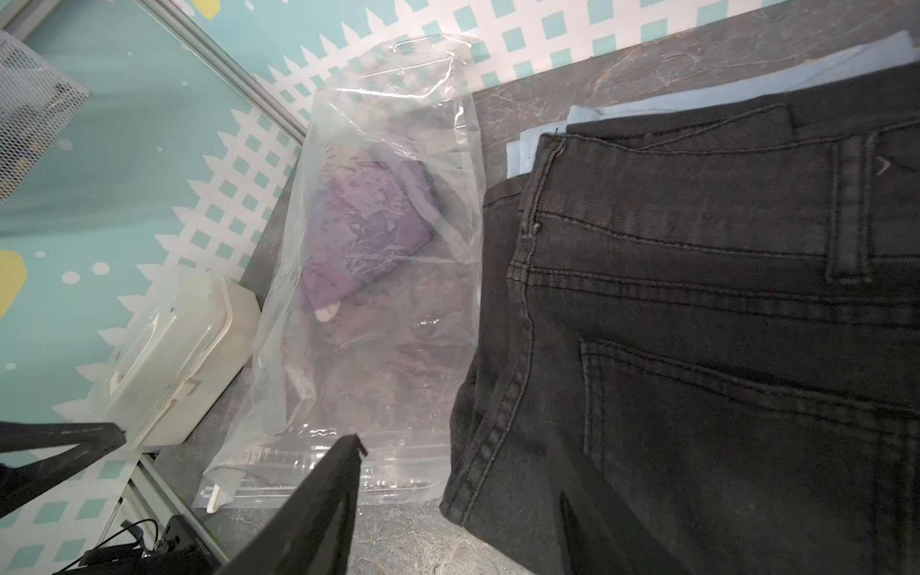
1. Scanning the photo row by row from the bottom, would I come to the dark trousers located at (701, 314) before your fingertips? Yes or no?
no
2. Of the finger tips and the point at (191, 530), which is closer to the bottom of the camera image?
the point at (191, 530)
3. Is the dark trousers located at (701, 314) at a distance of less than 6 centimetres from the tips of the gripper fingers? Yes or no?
no
